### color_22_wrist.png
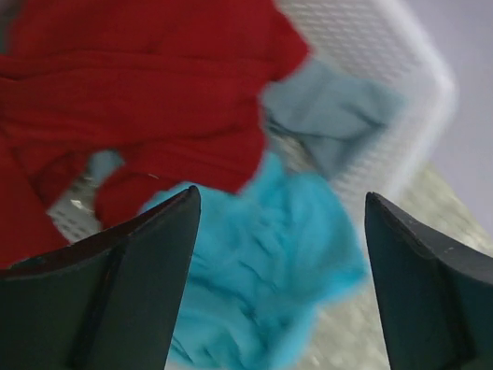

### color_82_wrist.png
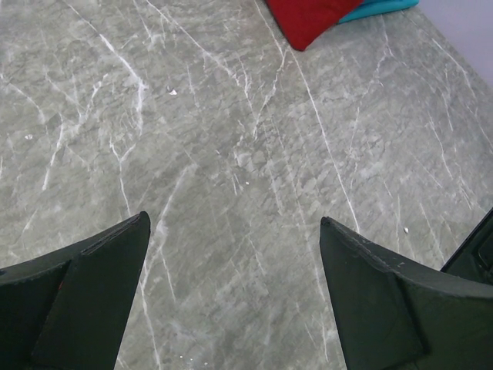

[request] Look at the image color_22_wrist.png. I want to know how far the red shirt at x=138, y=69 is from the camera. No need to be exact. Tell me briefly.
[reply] 24 centimeters from the camera.
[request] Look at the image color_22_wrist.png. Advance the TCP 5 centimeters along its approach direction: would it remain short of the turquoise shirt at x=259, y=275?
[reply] No
